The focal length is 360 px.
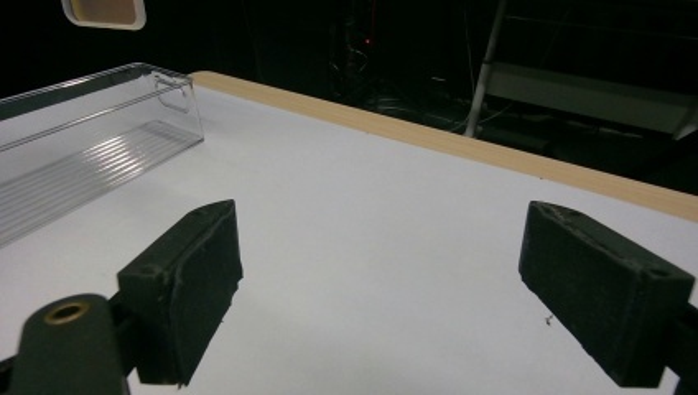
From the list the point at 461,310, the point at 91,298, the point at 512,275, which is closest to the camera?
the point at 91,298

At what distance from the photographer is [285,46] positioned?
5.266ft

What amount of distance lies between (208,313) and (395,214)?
0.828ft

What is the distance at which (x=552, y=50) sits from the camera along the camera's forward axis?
155.1 centimetres

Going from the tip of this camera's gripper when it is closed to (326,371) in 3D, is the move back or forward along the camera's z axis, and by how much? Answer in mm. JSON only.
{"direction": "forward", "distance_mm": 96}

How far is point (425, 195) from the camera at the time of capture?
1.124 ft

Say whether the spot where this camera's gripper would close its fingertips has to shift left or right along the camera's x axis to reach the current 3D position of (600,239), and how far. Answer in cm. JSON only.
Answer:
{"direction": "right", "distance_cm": 4.4}

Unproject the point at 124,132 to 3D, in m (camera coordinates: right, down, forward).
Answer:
(-0.268, -0.077, 0.425)

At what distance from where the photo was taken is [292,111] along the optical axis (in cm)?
53.3

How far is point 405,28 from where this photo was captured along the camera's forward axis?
1.806 meters

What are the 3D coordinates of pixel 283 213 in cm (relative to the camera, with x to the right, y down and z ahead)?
(-5.7, 1.4, 31.9)

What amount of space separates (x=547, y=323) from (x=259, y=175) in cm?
27.8

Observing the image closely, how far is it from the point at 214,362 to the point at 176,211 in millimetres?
155

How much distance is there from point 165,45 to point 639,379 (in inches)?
57.55

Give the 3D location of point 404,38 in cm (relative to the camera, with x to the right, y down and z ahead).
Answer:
(28.8, -81.7, 184.0)

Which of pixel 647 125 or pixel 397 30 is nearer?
pixel 647 125

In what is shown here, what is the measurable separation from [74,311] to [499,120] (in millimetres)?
2009

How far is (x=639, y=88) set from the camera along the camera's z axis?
1373 millimetres

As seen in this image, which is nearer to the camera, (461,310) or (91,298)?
(91,298)

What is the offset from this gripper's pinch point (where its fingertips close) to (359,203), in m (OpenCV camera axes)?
(0.002, -0.001, 0.218)

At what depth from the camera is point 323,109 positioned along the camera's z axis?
542 millimetres

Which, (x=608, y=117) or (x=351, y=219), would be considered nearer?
(x=351, y=219)

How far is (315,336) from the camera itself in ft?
0.739

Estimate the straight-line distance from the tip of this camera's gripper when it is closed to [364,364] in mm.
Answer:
136

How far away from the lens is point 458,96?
1.866m

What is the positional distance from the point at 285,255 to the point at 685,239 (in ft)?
1.090

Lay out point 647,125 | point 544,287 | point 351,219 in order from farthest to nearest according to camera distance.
point 647,125 → point 351,219 → point 544,287
